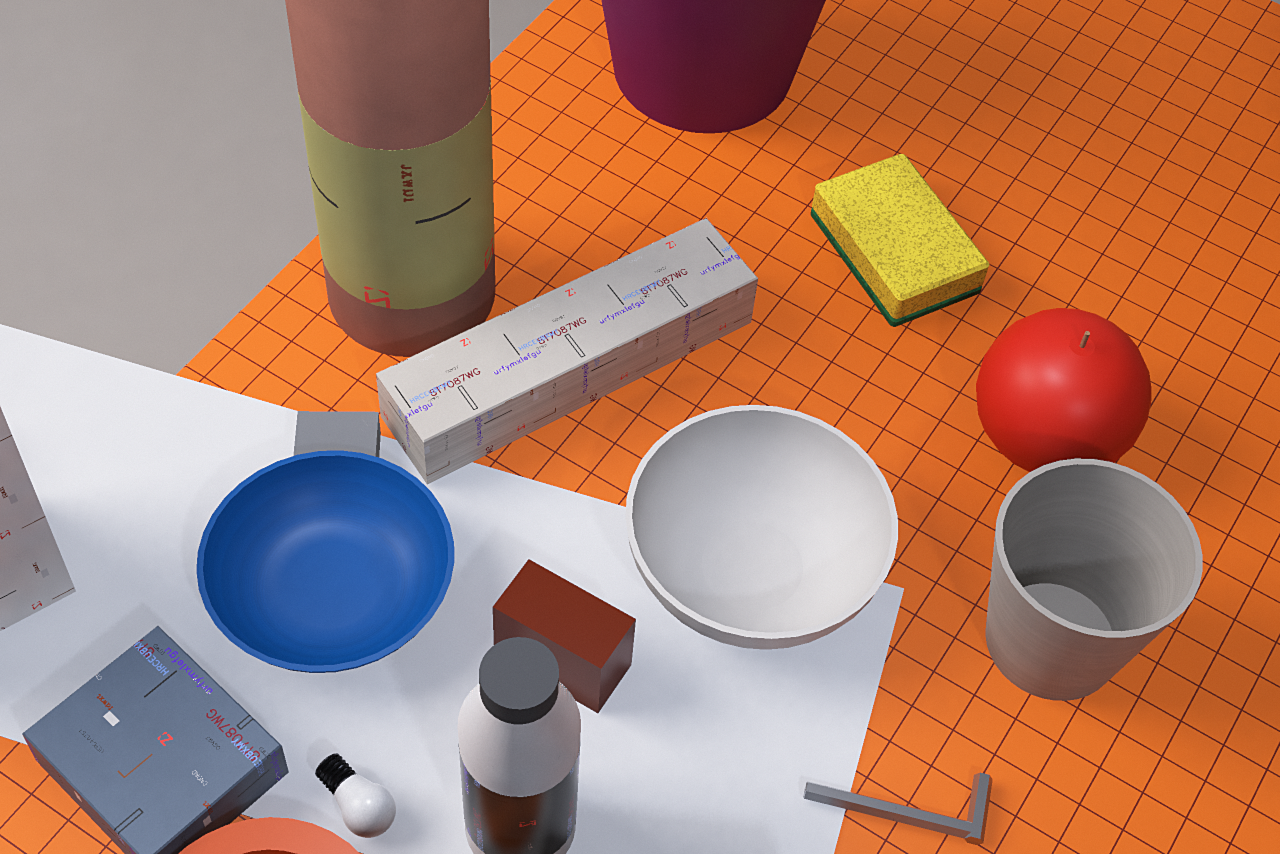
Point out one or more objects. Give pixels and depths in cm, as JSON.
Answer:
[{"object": "bottle", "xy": [519, 753], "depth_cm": 70.9}, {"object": "bowl", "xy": [325, 561], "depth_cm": 88.0}]

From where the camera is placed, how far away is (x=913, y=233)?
38.82 inches

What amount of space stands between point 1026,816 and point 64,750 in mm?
421

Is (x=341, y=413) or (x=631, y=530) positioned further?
(x=341, y=413)

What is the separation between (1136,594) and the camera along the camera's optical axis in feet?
2.82

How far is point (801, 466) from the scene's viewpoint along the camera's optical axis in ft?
2.96

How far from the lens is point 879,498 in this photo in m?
0.87

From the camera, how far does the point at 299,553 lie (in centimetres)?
88.2

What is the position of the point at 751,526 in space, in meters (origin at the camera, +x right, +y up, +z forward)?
(0.054, -0.048, 0.903)

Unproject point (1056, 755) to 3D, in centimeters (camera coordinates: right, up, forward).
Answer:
(19.0, -15.0, 84.7)

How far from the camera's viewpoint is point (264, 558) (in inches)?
34.55

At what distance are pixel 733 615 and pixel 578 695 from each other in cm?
8.5

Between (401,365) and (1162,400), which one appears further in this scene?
(1162,400)

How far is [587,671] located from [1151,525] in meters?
0.26

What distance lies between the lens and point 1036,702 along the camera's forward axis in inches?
33.93

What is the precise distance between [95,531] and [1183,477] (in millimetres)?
537

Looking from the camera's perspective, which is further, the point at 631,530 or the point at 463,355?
the point at 463,355

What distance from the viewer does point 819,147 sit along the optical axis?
105.2 centimetres
